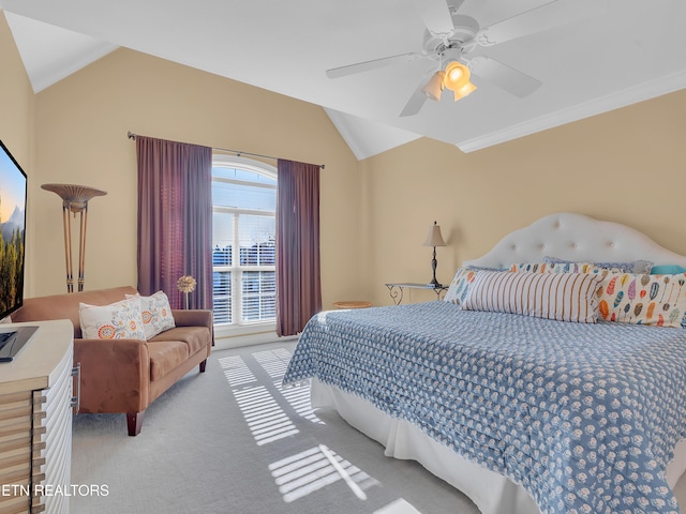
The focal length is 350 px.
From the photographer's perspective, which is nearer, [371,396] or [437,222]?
[371,396]

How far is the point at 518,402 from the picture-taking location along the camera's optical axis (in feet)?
4.26

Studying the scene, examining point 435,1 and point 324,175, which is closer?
point 435,1

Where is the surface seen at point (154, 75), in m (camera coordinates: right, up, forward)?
(-2.06, 1.99, 3.86)

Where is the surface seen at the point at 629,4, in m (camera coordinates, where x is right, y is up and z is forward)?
(1.54, 1.36, 1.89)

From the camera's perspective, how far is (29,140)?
2.99 metres

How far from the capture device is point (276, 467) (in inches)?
73.8

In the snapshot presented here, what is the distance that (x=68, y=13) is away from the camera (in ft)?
5.84

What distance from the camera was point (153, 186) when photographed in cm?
376

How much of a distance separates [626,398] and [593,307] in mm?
1403

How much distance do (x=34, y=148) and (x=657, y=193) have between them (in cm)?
523

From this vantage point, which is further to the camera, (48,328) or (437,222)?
(437,222)

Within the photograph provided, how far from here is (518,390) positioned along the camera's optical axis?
1.30 meters

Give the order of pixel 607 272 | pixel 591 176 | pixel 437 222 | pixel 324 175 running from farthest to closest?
1. pixel 324 175
2. pixel 437 222
3. pixel 591 176
4. pixel 607 272

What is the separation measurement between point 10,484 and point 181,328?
2.56m

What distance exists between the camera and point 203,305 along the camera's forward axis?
3990 millimetres

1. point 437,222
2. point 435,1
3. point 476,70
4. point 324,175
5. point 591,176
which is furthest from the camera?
point 324,175

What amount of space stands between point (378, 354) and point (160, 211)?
3013 millimetres

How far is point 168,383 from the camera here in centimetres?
264

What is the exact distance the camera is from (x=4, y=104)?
2.24 metres

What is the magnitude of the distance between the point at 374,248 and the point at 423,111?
2.38 meters

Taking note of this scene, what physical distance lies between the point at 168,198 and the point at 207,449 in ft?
9.01

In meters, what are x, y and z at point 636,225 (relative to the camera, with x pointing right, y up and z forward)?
(2.27, 0.25, 2.73)
